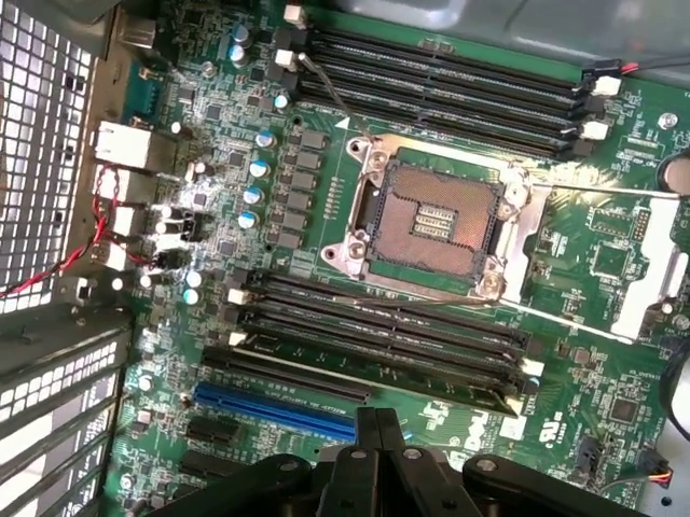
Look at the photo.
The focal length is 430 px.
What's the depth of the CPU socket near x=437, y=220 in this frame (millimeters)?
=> 216 mm
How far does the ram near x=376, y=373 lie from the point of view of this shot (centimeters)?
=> 20.5 cm
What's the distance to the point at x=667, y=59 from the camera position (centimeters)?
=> 18.6 cm
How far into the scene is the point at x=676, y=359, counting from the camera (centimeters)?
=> 21.2 cm
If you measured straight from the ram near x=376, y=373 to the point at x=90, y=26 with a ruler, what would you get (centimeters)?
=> 19.6 cm
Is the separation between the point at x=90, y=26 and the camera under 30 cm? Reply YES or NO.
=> YES
